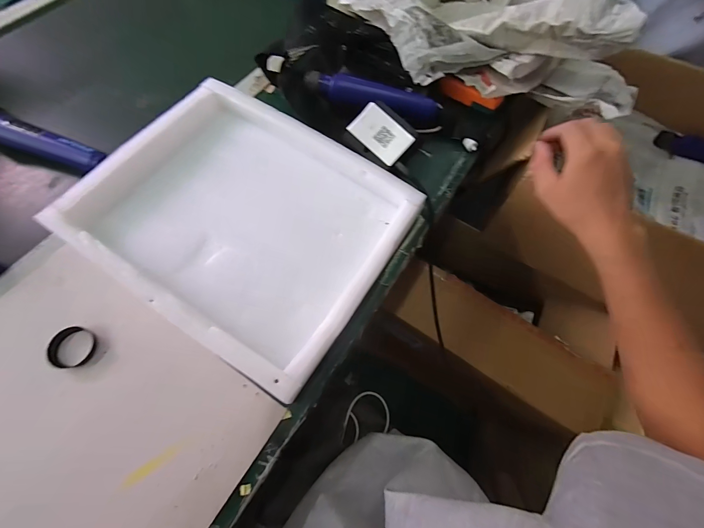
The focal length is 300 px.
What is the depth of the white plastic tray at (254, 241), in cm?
37.4
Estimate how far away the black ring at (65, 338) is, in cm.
32.5
